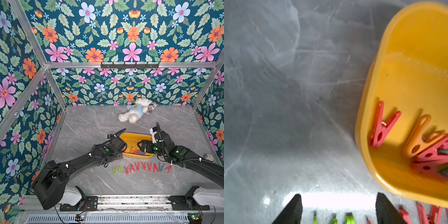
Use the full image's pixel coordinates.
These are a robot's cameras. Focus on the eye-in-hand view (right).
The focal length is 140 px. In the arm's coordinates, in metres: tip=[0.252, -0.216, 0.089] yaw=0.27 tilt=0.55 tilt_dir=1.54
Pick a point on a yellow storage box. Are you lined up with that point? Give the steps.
Yellow storage box: pixel (428, 42)
Going straight down, the gripper lands at: (330, 169)
Gap right in the picture ≈ 0.105 m
Gap up in the picture ≈ 0.137 m
Picture right, in the arm's axes = (cos(yaw), sin(yaw)) = (cos(0.27), sin(0.27)) = (0.964, 0.267)
Picture up, in the arm's axes = (-sin(yaw), cos(yaw)) = (-0.267, 0.964)
Move = gap right · picture right + gap up · picture up = 0.105 · (0.964, 0.267) + 0.137 · (-0.267, 0.964) = (0.065, 0.160) m
New position = tip + move = (0.252, -0.216) + (0.065, 0.160) = (0.317, -0.056) m
Distance to move = √(0.065² + 0.160²) = 0.173 m
Lined up (within 0.02 m)? 0.173 ≥ 0.02, so no
